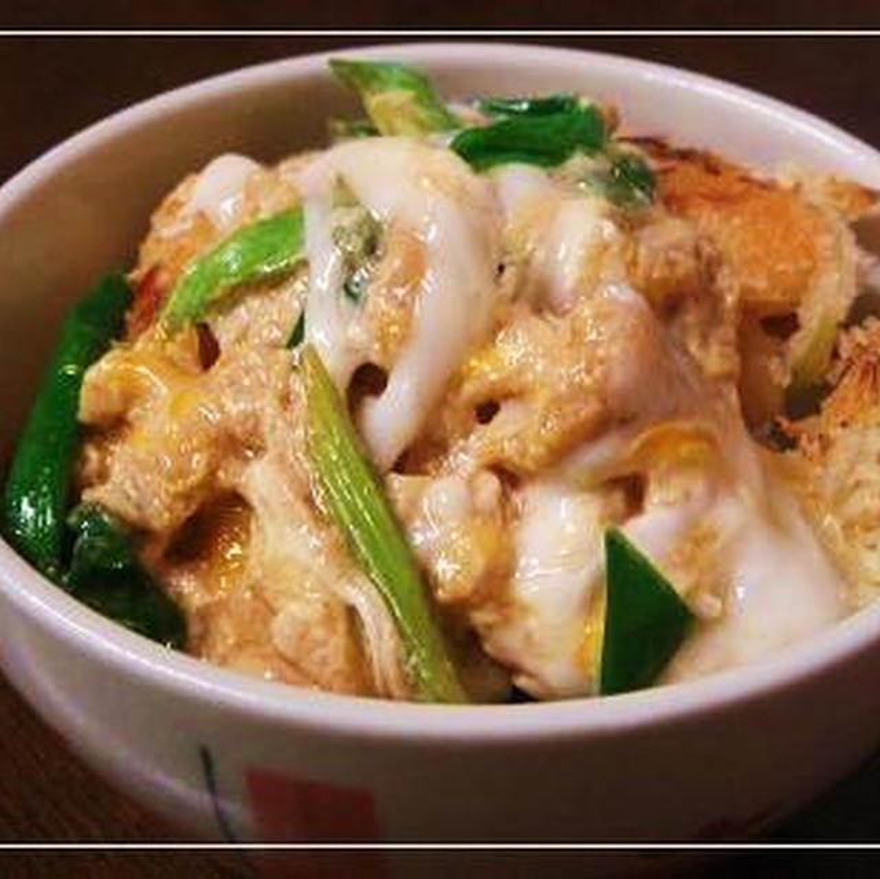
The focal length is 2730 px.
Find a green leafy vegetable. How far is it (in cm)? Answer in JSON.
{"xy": [373, 533], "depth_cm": 38.4}
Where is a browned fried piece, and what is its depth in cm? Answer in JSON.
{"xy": [744, 224], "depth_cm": 43.9}
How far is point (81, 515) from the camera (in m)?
0.406
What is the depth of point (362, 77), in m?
0.468
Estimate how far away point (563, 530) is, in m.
0.385
